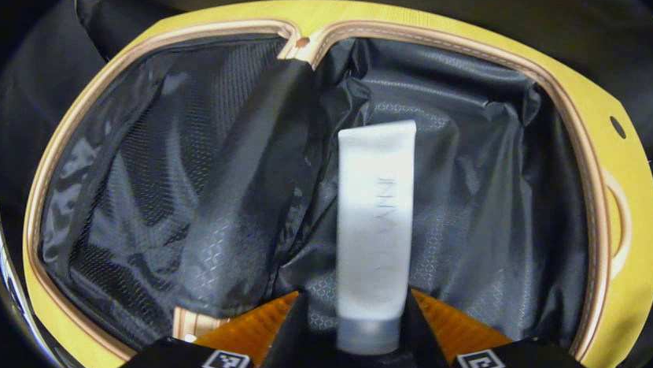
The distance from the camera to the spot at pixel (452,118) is 190 mm.
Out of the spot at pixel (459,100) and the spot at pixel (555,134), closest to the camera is the spot at pixel (555,134).
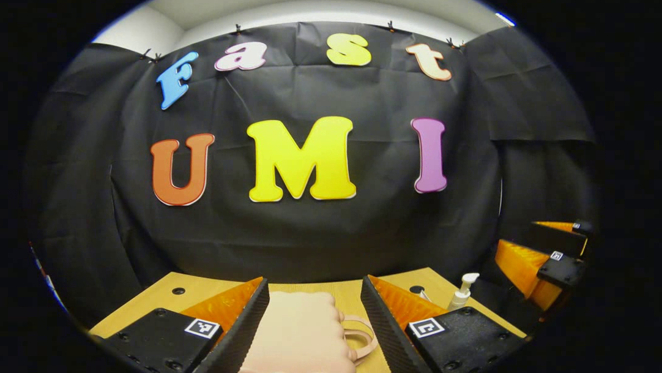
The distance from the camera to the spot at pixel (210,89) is 549 mm.
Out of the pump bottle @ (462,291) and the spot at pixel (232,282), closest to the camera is the pump bottle @ (462,291).
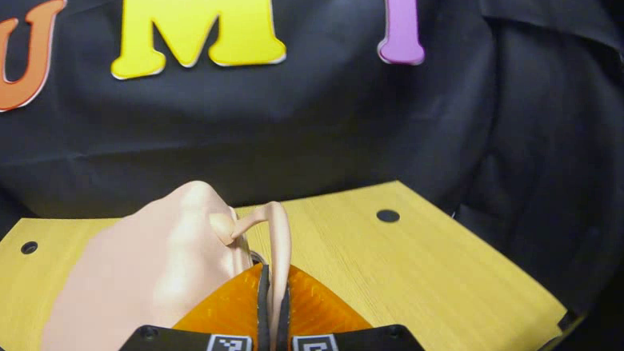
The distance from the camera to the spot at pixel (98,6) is 229 mm.
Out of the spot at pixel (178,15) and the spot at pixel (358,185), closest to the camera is the spot at pixel (178,15).
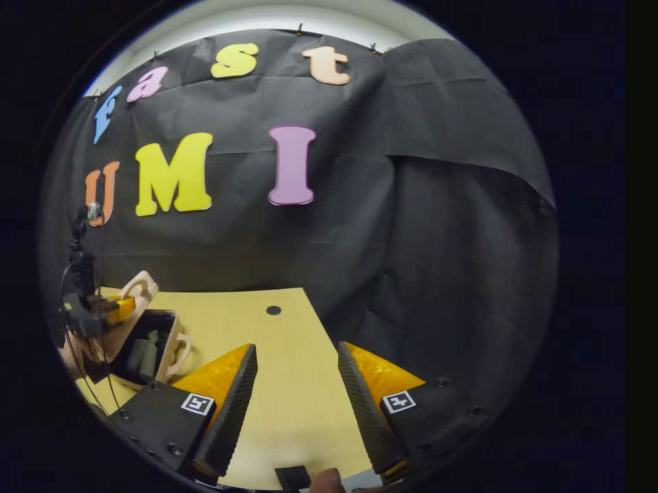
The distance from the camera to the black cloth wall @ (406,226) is 910 mm.
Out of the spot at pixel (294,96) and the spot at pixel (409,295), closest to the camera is the spot at pixel (294,96).
